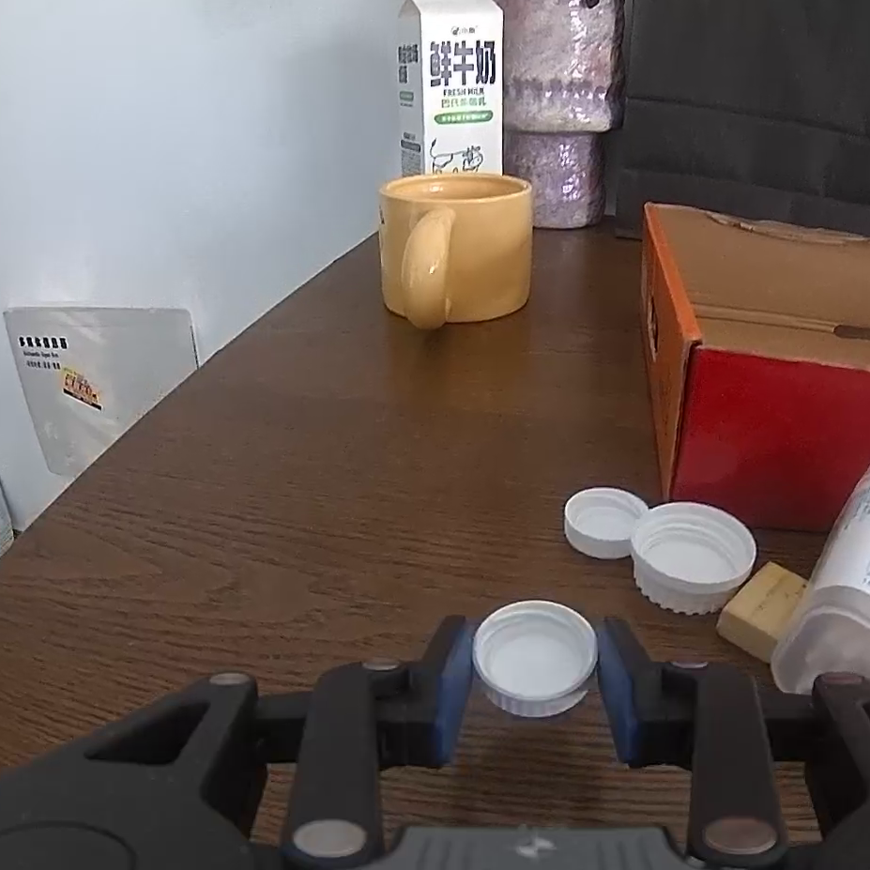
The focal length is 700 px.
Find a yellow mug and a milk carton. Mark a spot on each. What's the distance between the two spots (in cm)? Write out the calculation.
Yellow mug: at (455, 235), depth ≈ 37.6 cm
Milk carton: at (450, 19), depth ≈ 47.3 cm
Difference in the image plane ≈ 22.5 cm
Depth difference = 47.3 - 37.6 = 9.7 cm
Total distance = √(difference in the image plane² + depth difference²) = √(22.5² + 9.7²) = 24.5 cm
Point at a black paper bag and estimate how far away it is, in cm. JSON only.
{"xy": [773, 31], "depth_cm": 49.1}
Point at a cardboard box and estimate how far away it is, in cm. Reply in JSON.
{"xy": [841, 391], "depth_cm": 21.3}
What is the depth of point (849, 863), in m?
0.052
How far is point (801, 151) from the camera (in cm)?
53.7
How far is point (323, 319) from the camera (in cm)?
41.4
